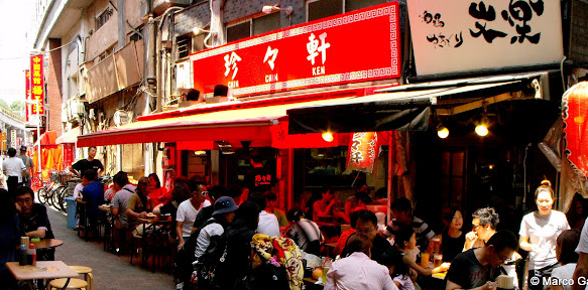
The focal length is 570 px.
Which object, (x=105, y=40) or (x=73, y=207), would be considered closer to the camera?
(x=73, y=207)

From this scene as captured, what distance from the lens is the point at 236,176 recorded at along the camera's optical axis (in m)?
17.2

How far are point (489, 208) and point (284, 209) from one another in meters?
7.37

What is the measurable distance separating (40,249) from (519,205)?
7.78 meters

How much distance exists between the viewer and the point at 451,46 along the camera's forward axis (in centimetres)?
977

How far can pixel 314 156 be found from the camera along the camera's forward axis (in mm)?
14212

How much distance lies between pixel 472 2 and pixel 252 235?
5.49 meters

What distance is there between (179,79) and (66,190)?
696 cm

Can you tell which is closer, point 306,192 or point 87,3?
point 306,192

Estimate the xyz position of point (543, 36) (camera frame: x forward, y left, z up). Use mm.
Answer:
(8541, -3723, 1620)

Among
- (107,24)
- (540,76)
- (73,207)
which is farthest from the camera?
(107,24)

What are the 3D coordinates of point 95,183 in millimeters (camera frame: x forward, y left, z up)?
(14959, 5180, -1012)

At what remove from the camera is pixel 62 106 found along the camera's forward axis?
137ft

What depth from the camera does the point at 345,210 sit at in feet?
38.5

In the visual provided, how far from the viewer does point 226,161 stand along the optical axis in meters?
17.6

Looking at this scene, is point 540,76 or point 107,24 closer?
point 540,76

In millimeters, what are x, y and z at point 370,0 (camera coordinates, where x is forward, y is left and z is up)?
(12255, -1643, 3102)

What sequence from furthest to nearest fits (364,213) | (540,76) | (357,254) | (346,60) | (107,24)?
1. (107,24)
2. (346,60)
3. (540,76)
4. (364,213)
5. (357,254)

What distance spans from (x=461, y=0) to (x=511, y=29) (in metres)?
1.00

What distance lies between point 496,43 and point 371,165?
114 inches

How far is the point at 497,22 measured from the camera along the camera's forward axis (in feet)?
29.6

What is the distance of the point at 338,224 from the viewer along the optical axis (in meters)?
12.0

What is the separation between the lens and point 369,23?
11.5 meters
